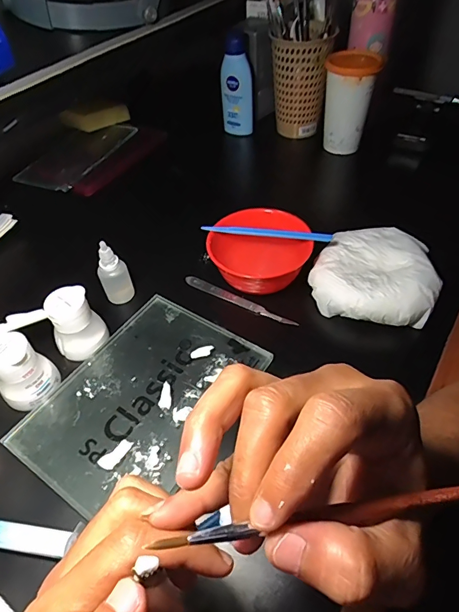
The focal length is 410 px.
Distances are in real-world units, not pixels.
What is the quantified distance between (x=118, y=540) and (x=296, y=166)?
25.89 inches

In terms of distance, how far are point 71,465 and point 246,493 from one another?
0.767 ft

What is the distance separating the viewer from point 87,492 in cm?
31.4

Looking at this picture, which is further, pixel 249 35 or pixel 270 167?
pixel 270 167

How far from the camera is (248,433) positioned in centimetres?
16.1

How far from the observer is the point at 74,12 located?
0.524 m

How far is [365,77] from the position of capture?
0.548 m

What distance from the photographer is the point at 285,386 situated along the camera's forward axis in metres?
0.169

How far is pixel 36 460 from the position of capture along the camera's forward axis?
0.339m

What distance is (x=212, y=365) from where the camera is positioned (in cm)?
38.4

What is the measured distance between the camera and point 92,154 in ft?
2.187

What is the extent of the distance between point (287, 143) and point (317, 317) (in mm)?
393

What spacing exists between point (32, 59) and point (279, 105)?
0.363 m

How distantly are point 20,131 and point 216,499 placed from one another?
0.722 meters

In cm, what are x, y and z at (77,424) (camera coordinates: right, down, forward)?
(-13.3, 10.4, 35.9)

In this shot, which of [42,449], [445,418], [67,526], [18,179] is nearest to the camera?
[445,418]

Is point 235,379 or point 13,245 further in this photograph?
point 13,245

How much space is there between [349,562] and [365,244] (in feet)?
1.158

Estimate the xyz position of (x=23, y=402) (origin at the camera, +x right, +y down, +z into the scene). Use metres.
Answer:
(-0.183, 0.086, 0.366)

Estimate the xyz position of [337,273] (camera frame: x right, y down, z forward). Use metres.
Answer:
(0.110, -0.034, 0.418)

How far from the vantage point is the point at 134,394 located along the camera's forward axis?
370mm

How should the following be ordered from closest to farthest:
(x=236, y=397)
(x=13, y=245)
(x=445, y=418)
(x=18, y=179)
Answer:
(x=236, y=397) < (x=445, y=418) < (x=13, y=245) < (x=18, y=179)

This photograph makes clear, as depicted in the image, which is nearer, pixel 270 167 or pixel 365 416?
pixel 365 416
